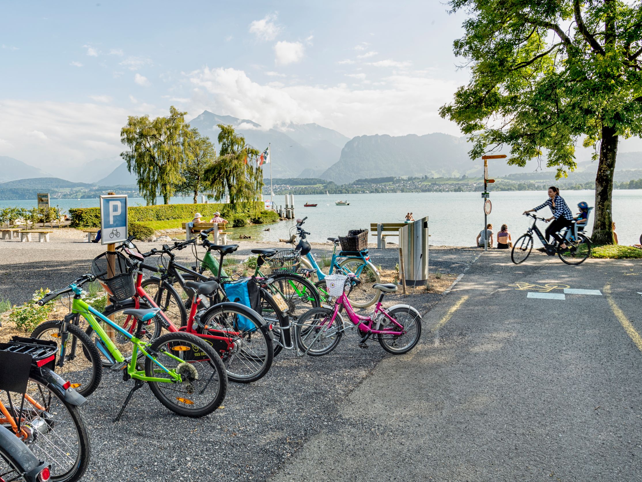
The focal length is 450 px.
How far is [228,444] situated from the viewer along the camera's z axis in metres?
3.09

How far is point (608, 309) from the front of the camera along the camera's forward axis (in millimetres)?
6543

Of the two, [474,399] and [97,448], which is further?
[474,399]

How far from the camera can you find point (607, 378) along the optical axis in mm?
4059

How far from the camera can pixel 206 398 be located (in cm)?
349

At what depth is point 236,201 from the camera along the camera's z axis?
102 feet

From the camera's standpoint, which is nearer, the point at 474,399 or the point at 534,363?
the point at 474,399

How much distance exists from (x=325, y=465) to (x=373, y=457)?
0.33 meters

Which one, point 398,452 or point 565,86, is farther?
point 565,86

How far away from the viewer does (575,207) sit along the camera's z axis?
69.3 m

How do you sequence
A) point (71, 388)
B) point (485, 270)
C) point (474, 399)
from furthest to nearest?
point (485, 270)
point (474, 399)
point (71, 388)

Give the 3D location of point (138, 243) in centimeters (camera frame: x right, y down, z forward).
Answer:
(-939, 14, 2302)

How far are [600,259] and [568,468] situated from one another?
10.6 m

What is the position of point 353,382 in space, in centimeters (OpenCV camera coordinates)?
(30, 131, 413)

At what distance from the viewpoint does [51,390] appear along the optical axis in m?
2.48

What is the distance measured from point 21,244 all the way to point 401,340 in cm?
1860

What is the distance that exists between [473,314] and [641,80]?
942 cm

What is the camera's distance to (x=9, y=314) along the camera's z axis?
6.28 meters

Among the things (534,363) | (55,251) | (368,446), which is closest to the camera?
(368,446)

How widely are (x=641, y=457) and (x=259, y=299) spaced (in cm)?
329

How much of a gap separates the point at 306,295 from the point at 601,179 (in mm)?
12259

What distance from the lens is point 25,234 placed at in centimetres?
2065

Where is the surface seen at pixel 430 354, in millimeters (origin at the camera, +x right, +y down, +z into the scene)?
(1194, 1232, 4866)
